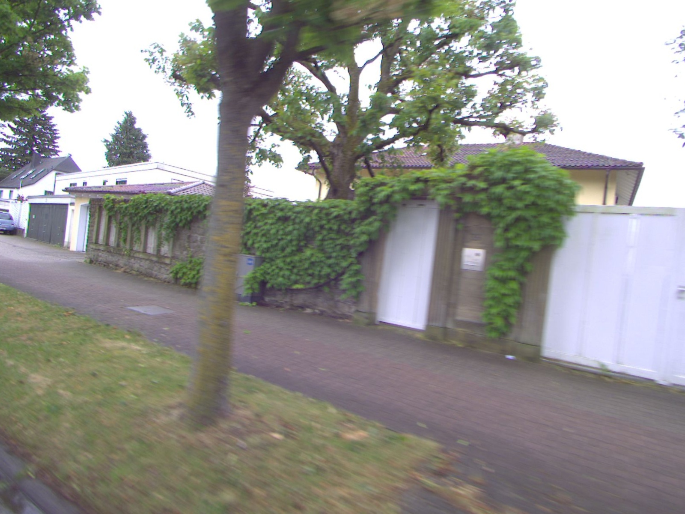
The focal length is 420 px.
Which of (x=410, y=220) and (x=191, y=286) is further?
(x=191, y=286)

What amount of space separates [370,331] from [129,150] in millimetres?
61478

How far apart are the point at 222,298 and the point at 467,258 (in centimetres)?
443

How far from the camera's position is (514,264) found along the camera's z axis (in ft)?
19.4

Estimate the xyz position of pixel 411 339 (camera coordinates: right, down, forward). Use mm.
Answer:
(1099, 1258, 6572)

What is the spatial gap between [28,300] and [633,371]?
932 centimetres

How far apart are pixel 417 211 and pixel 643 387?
412cm

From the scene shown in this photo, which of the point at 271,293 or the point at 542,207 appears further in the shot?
the point at 271,293

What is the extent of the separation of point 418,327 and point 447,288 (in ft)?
3.22

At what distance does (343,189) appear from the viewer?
10856 mm

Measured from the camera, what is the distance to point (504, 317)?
605 cm

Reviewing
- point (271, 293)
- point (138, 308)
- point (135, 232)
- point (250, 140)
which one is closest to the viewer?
point (250, 140)

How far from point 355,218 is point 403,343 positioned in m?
2.63

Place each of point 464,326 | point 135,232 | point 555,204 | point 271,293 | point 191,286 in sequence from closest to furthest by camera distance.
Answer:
point 555,204, point 464,326, point 271,293, point 191,286, point 135,232

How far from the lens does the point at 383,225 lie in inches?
295

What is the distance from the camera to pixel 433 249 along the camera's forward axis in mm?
7126

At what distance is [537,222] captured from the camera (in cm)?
570

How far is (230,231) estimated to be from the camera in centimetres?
309

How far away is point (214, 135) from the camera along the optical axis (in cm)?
309

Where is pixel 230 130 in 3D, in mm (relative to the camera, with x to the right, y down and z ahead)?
(-767, -841, 3015)

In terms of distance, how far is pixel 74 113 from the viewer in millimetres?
12723

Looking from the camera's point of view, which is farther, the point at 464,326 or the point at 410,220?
the point at 410,220

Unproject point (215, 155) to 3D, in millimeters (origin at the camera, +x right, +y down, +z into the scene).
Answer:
(-885, -680, 3047)
